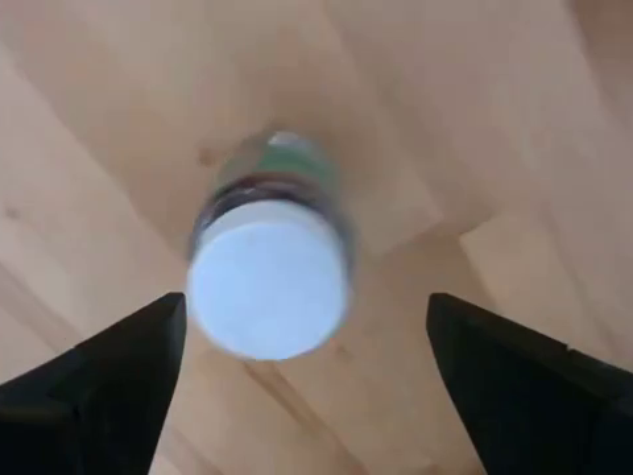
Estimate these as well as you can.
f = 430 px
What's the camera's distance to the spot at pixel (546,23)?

It's roughly 21.4 centimeters from the lens.

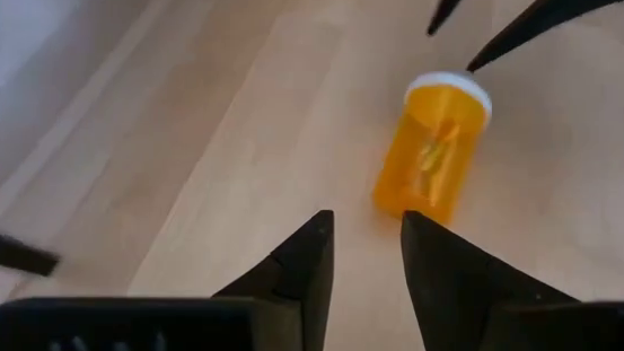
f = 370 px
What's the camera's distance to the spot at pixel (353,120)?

It's roughly 22.5 centimeters from the lens.

